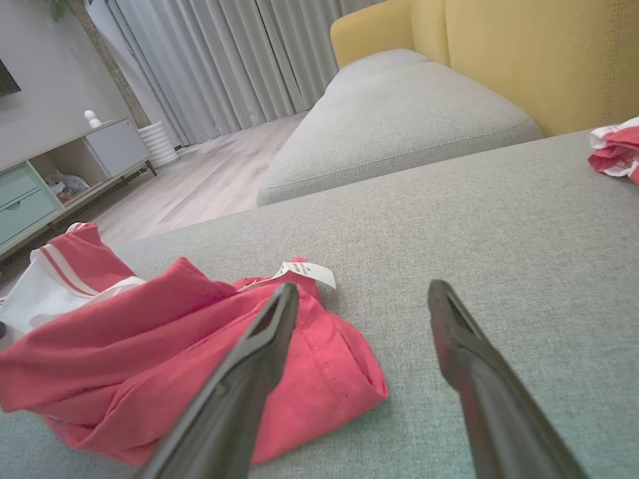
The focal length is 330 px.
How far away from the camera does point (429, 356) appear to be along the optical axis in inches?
6.22

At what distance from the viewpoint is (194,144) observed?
3905 millimetres

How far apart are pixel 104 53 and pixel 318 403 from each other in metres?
3.68

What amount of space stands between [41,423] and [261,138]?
292.8 centimetres

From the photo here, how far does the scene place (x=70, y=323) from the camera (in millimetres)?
158

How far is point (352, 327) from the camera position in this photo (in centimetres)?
17.7

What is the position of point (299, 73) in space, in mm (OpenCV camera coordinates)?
(-183, -1644, 3420)

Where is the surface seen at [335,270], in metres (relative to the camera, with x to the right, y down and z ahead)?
(0.012, 0.023, 0.242)

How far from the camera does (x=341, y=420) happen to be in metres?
0.14

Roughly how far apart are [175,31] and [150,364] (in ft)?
13.32

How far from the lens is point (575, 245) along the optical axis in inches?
7.23

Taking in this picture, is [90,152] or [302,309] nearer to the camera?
[302,309]

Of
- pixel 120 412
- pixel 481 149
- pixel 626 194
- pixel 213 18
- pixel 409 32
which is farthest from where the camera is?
pixel 213 18

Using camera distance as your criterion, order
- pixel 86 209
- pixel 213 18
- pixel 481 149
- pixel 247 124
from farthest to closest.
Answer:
pixel 247 124, pixel 213 18, pixel 86 209, pixel 481 149

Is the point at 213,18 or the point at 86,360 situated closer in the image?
the point at 86,360

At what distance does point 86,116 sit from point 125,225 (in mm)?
1307

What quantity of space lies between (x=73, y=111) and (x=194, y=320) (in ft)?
11.00

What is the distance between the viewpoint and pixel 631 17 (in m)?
0.38

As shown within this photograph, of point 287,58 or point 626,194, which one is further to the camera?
point 287,58

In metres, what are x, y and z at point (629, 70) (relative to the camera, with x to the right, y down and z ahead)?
(0.420, -0.234, 0.403)

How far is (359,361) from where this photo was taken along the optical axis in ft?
0.52

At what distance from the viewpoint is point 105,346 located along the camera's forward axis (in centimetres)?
15.7

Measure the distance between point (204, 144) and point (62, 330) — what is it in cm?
378.0
